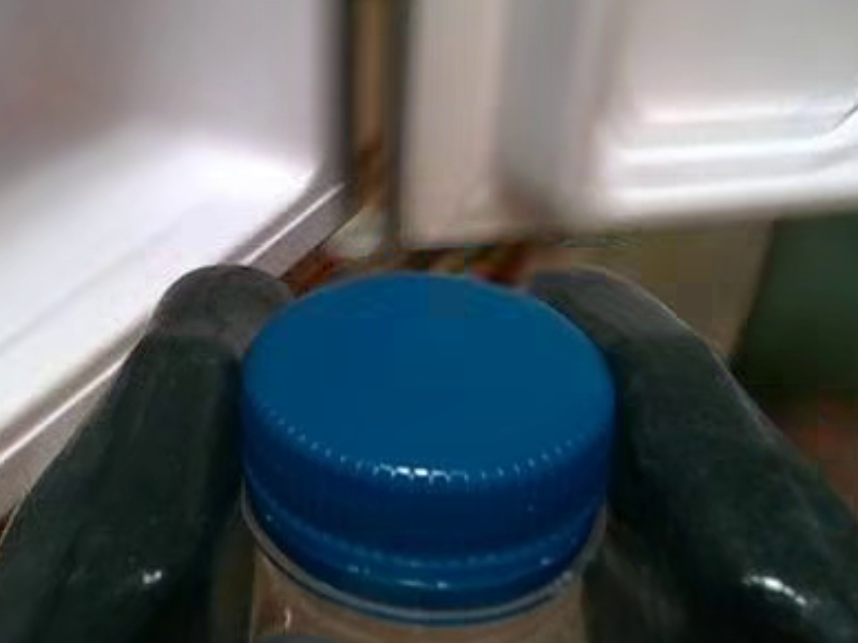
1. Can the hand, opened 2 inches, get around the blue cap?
yes
